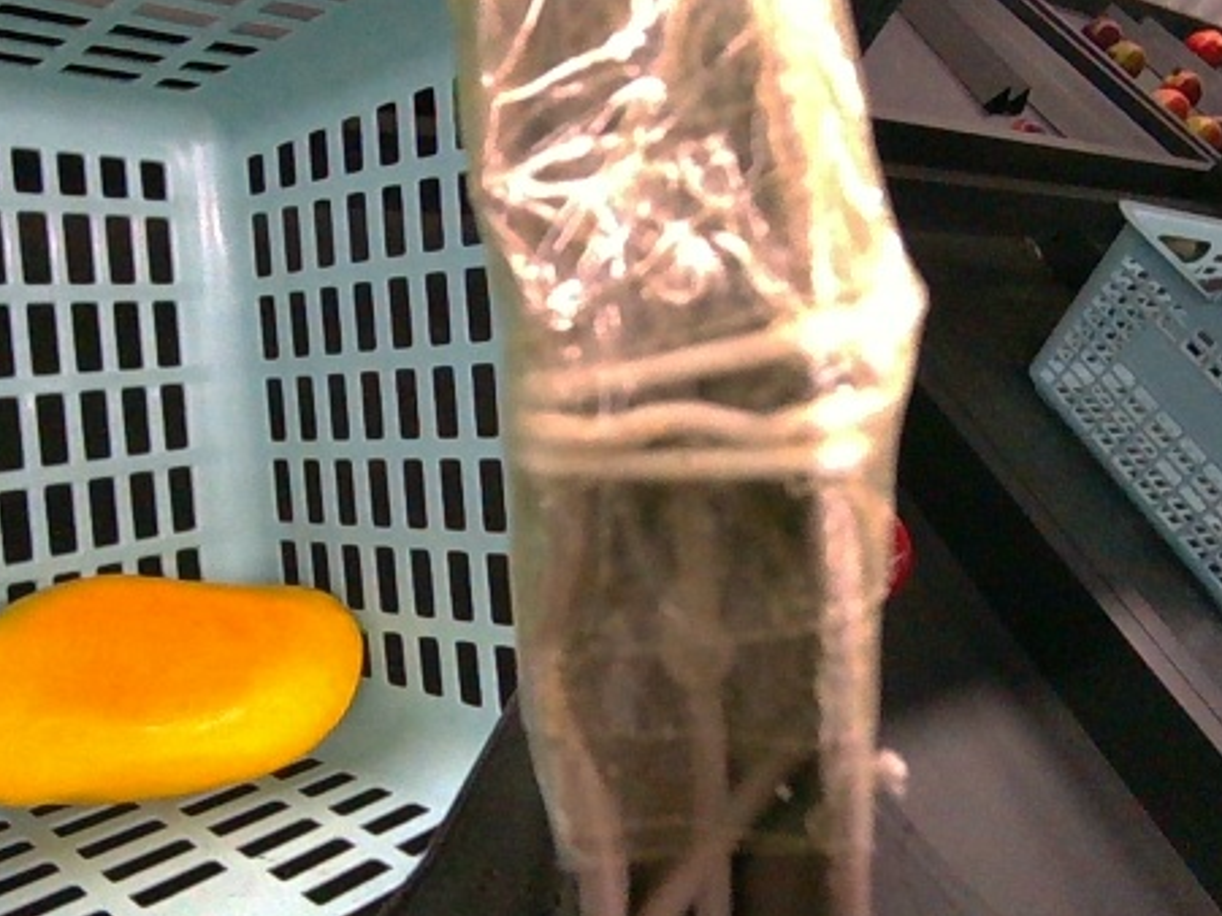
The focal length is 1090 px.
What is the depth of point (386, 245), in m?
0.31
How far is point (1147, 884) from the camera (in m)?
0.69
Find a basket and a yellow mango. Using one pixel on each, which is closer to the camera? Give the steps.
Basket: at (1196, 391), depth: about 93.9 cm
Yellow mango: at (112, 687), depth: about 28.6 cm
Depths: 28.6 < 93.9
Closer to the camera: yellow mango
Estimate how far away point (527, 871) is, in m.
0.07
